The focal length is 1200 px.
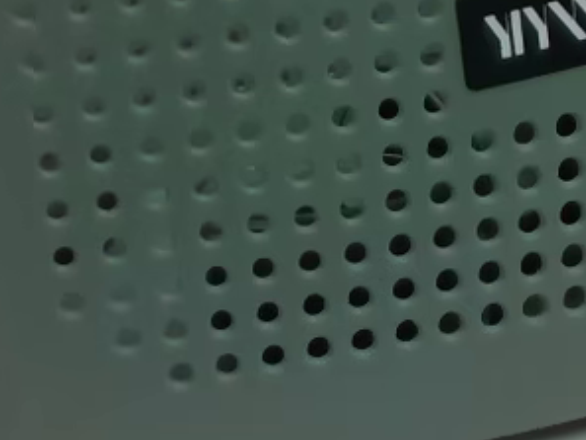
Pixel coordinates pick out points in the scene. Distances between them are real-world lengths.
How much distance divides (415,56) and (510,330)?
0.069 meters

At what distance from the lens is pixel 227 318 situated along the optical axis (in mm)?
258

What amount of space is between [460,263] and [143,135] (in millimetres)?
78

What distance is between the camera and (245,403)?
10.47 inches

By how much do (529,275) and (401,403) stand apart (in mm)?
41

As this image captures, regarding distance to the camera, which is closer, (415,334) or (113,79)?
(113,79)

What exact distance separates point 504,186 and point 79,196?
0.093 metres

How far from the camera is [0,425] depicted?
256 millimetres

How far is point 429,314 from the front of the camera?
27.0cm

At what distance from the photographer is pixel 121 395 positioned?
0.258 metres

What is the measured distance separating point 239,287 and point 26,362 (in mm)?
47

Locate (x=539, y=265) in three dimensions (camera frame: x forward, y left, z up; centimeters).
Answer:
(27.7, -5.6, -1.0)

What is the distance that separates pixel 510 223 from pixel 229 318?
0.066m

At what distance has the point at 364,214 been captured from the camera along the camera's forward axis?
259 millimetres

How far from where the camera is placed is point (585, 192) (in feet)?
0.894

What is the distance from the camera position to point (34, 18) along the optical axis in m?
0.228

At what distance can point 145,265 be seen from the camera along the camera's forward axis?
0.249 meters

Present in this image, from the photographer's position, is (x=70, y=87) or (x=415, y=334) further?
(x=415, y=334)

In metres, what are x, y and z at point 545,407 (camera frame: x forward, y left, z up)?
(0.289, -0.060, -0.044)

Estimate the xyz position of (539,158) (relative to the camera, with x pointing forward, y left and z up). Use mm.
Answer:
(267, -55, 14)
